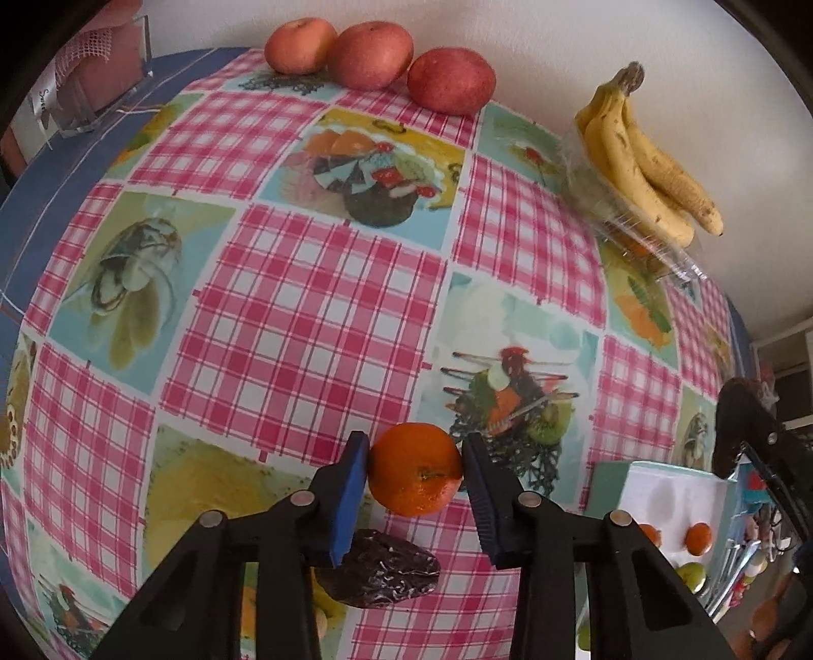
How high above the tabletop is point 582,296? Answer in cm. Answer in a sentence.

It's 0 centimetres up.

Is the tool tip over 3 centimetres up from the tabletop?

Nope

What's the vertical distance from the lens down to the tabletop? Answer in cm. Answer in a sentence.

It's 15 centimetres up.

